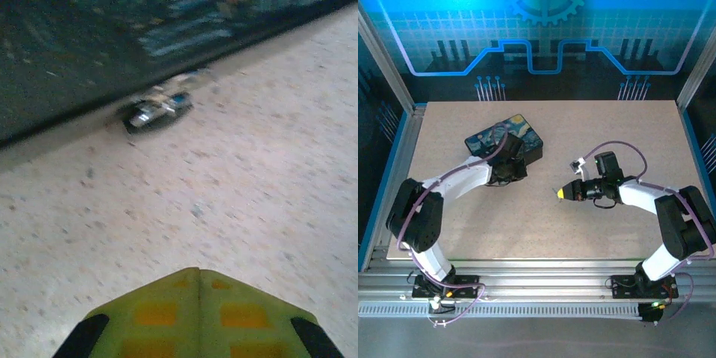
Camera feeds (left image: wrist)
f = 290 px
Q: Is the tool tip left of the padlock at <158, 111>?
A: No.
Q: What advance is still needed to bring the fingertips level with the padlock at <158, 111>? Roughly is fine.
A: About 9 cm, forward only.
